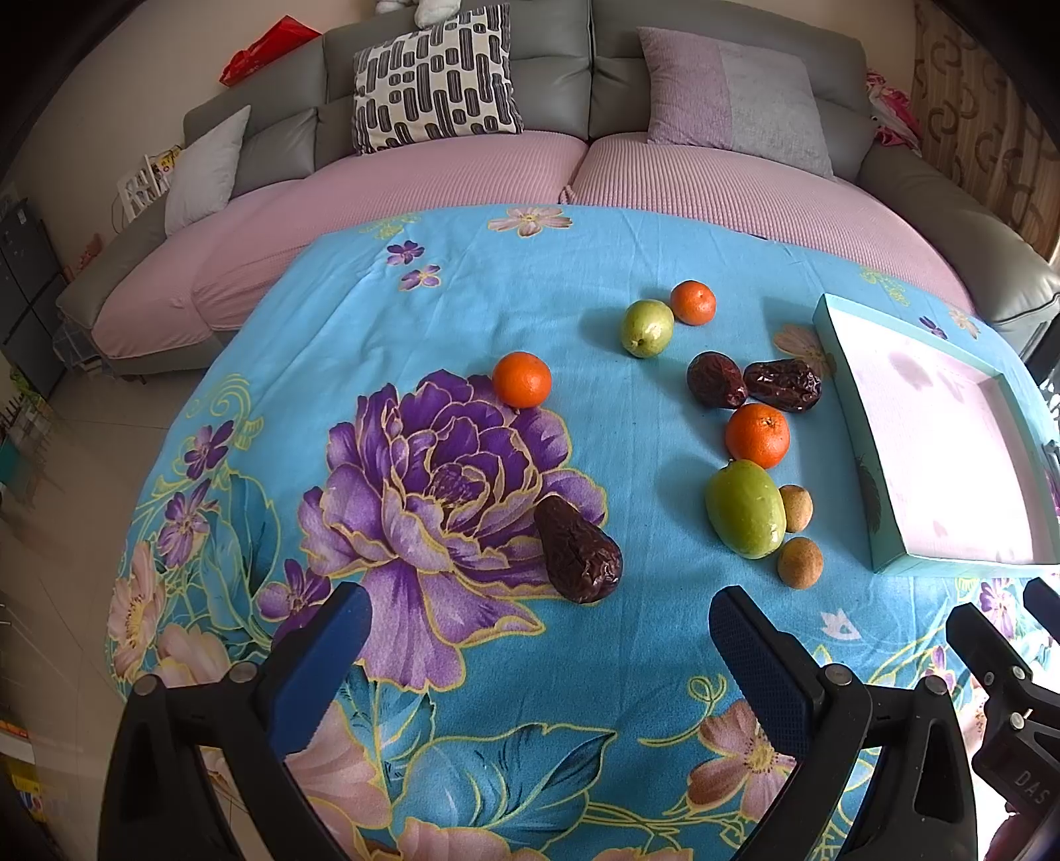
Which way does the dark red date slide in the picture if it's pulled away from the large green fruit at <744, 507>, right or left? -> Left
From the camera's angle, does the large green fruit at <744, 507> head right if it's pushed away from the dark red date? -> Yes
